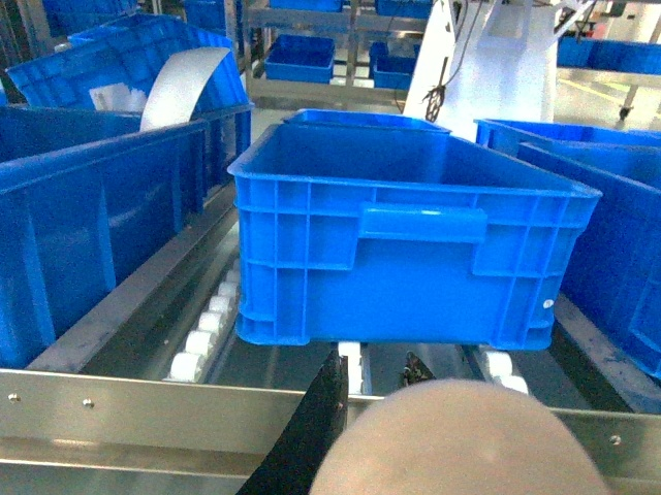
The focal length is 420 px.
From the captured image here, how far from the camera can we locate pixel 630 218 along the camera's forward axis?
0.417 m

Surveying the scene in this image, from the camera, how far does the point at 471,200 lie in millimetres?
343

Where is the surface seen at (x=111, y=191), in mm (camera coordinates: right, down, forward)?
(-231, -67, 422)

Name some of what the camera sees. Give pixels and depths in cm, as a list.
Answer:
- tray [413, 278]: 37.5 cm
- crate [402, 236]: 33.8 cm

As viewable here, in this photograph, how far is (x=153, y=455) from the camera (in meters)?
0.350

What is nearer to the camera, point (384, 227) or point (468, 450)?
point (468, 450)

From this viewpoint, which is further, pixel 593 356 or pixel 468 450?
pixel 593 356

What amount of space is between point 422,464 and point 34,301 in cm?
37.1

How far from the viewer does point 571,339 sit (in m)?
0.408

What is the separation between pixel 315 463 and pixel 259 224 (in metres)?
0.293

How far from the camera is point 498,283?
383 mm

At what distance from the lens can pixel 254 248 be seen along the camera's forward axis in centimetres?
36.1

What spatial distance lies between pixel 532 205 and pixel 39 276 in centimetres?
40.3

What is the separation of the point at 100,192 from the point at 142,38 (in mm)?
471

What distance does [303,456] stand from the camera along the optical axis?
2.82 inches

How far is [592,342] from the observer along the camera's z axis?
0.403 metres

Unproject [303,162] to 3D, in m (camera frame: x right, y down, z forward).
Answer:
(-0.062, -0.168, 0.737)

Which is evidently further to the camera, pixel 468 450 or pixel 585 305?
pixel 585 305
